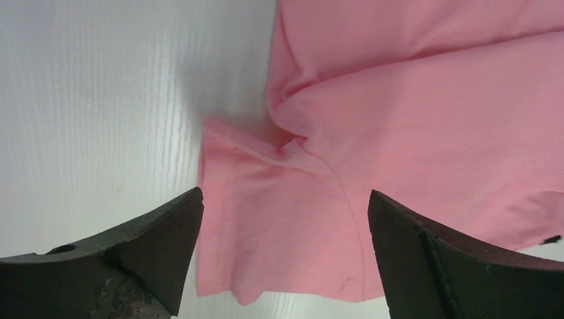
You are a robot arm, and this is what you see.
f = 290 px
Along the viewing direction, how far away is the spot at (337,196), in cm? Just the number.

24.6

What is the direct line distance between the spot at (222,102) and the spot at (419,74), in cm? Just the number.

14.7

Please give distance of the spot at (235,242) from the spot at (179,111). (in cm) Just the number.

11.9

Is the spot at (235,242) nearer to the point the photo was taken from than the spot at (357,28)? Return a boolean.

False

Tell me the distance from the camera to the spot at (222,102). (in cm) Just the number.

19.9

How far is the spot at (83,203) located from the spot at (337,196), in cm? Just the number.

19.7

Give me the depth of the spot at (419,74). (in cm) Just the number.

21.4

